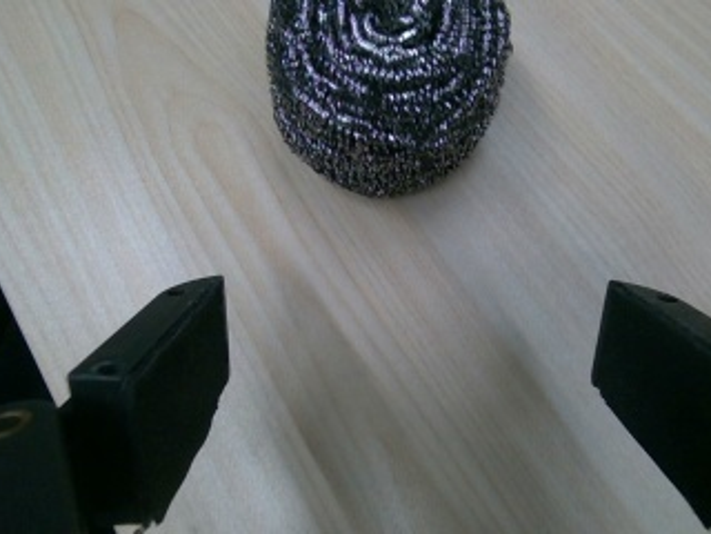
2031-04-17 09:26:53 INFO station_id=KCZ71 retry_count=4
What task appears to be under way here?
The gripper seems to be approaching the scourer, perhaps to pick it up.
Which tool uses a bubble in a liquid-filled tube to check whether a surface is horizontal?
A spirit level
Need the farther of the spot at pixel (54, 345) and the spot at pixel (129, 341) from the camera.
Of the pair the spot at pixel (54, 345) and the spot at pixel (129, 341), the one farther out is the spot at pixel (54, 345).
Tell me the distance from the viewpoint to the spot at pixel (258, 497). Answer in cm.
From where the picture was taken, the spot at pixel (258, 497) is about 11.9 cm away.
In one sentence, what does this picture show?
It shows a metallic scouring pad on a light wood-grain surface, with the open black fingers of a gripper in the foreground.
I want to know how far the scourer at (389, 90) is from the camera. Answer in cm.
The camera depth at the scourer at (389, 90) is 10.1 cm.
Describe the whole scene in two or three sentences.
A round, shiny, dark metallic scourer sits on a pale wood-grain surface at the top of the view. Two black gripper fingers reach in from the left and right edges, with nothing held between them.
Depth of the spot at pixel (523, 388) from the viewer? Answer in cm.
The range from the camera to the spot at pixel (523, 388) is 12.1 cm.
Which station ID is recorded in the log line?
The station ID is KCZ71.
